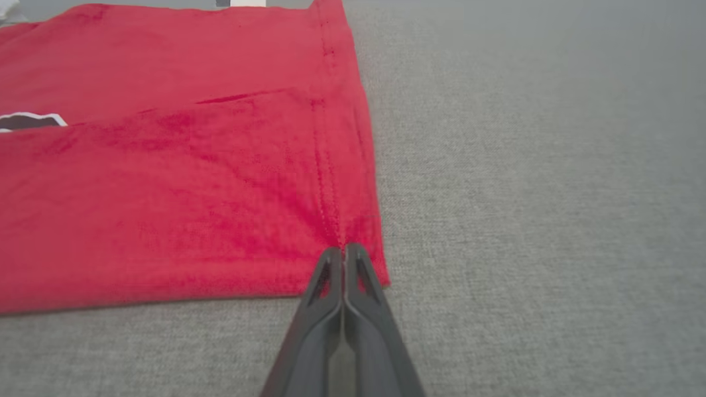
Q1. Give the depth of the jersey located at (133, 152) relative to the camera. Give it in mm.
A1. Roughly 125 mm

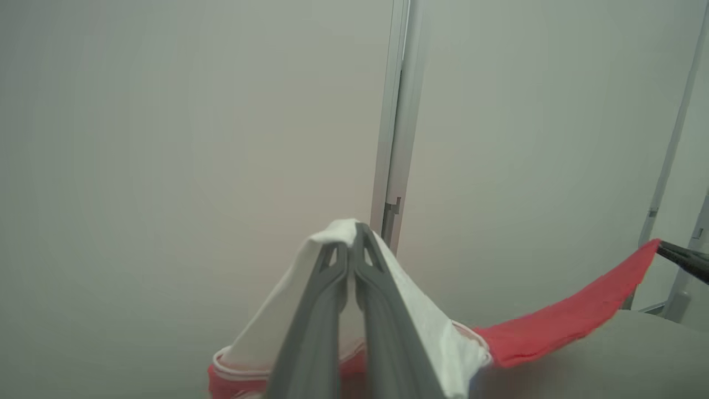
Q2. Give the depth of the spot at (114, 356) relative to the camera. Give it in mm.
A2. Roughly 405 mm

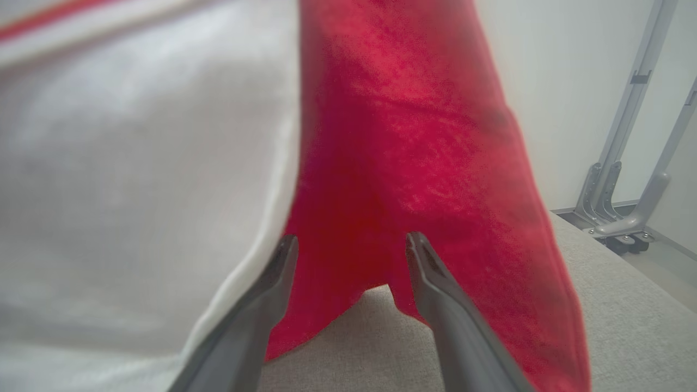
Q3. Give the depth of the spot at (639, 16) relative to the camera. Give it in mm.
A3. Roughly 595 mm

